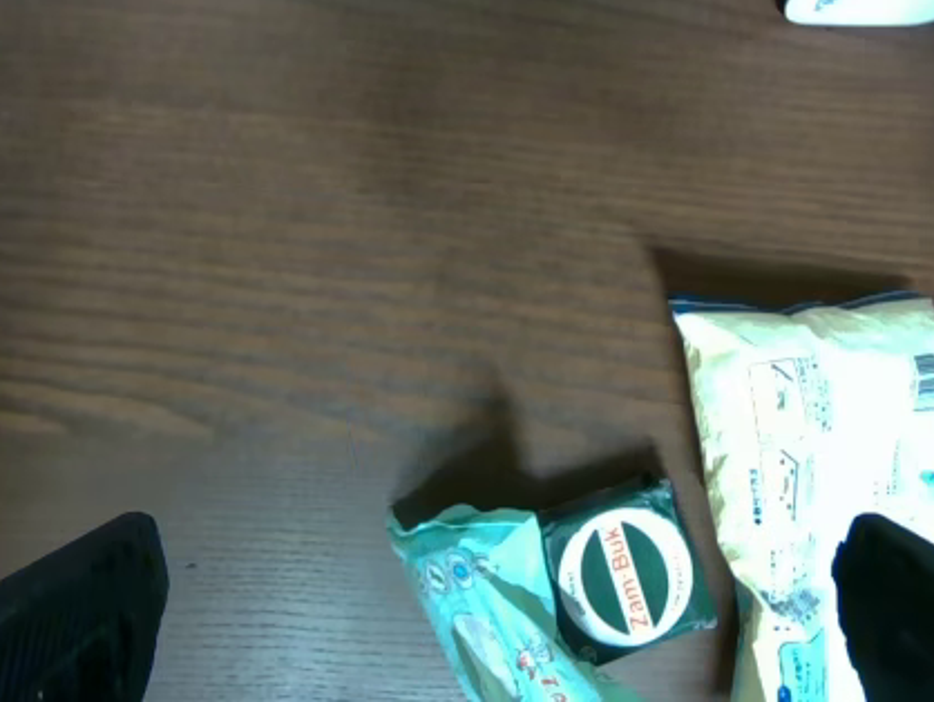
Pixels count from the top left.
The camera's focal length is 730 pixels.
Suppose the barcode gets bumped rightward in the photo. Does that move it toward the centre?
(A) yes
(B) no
B
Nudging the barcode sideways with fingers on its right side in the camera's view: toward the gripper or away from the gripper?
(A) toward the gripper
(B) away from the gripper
A
